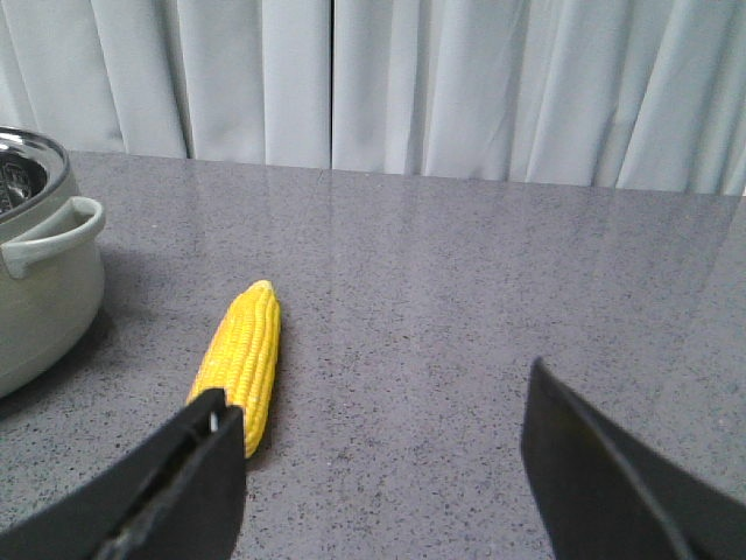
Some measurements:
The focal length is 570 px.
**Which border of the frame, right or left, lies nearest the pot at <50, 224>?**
left

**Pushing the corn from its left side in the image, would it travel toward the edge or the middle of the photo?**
the middle

